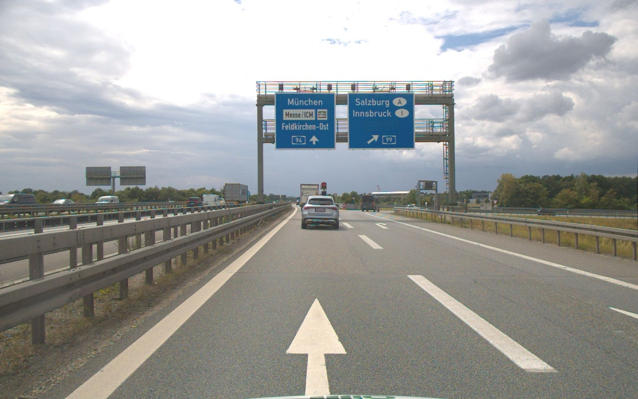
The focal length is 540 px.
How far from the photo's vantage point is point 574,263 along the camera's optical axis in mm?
12958

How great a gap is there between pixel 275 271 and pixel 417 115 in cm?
3312

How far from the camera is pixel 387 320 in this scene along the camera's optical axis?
6.66 meters

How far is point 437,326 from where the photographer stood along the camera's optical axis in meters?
6.42

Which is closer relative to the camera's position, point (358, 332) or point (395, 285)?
point (358, 332)

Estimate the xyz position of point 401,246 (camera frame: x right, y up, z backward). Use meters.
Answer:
(2.51, -1.56, -17.49)

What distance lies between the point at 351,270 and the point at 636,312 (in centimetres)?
550

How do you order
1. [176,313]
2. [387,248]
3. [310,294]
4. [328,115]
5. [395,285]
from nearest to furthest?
[176,313] < [310,294] < [395,285] < [387,248] < [328,115]

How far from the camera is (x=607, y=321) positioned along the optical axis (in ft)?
22.0

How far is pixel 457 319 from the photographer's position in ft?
22.5

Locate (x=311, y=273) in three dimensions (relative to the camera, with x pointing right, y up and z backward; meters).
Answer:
(-0.26, -1.49, -10.83)

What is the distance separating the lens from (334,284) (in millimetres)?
9442

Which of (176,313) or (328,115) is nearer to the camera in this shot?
(176,313)

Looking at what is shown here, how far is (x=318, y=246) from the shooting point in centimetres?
1696

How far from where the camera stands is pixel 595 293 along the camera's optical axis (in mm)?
8846

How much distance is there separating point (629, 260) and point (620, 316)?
832 cm

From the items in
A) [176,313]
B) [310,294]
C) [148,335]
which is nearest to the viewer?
[148,335]

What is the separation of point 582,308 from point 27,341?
7017 millimetres

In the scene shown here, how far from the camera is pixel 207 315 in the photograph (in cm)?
699

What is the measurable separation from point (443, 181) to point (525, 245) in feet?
78.7

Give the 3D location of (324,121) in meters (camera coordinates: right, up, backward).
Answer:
(-0.02, 5.60, -42.14)

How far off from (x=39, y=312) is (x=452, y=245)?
15102 mm

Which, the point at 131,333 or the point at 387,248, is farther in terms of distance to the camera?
the point at 387,248
